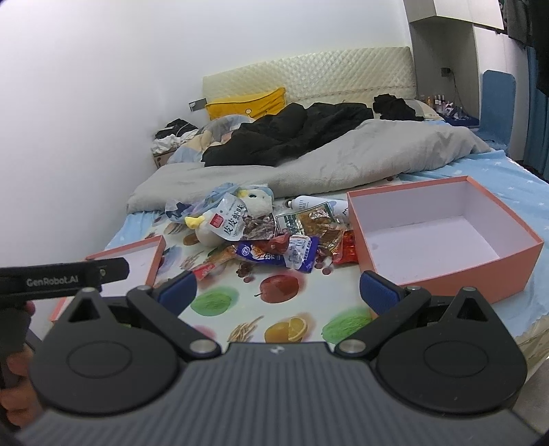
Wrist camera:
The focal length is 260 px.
Q1. distance from camera to the point at [301, 101]? Write numbers in words.
A1. One hundred ninety-five centimetres.

Q2. Estimate the camera's range to the point at [406, 320]. Write numbers in words.
A2. Seven centimetres.

Q3. How much distance lies between the point at [113, 51] and the point at [385, 14], point to point? Write numbers in words.
A3. Two hundred twenty-one centimetres.

Q4. Figure out whether the point at [298, 52] or the point at [285, 139] is nearer the camera.
A4. The point at [285, 139].

Q5. Distance between the point at [406, 320] and the point at [285, 139] please
Write numbers in words.
A5. One hundred two centimetres.

Q6. How far into the scene is the point at [385, 14], counting from the camera? Write numbers in words.
A6. One hundred fifty-four centimetres.

